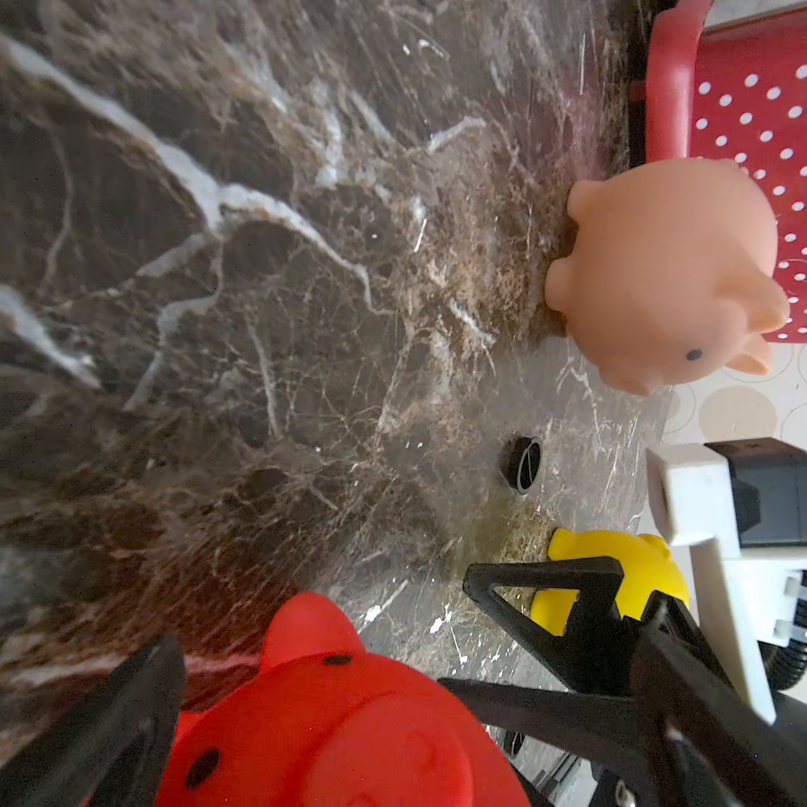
lateral and vertical TCP move to the pale pink piggy bank - right: 12.7 cm, up: 3.3 cm
measured depth of the pale pink piggy bank - 22.1 cm
